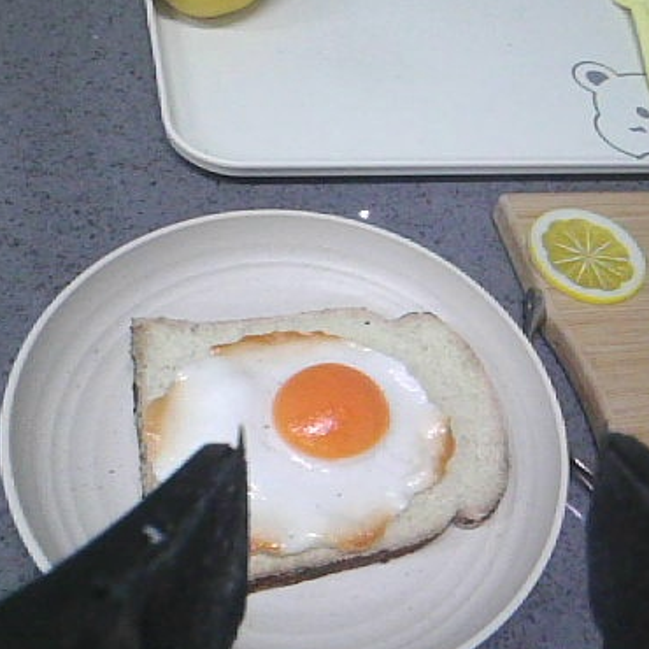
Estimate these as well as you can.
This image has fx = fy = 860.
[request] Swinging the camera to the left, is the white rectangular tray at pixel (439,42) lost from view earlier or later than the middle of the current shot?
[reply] earlier
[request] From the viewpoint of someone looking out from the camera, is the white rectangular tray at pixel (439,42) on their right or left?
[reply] right
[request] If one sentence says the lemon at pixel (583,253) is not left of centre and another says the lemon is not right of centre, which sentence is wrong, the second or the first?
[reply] the second
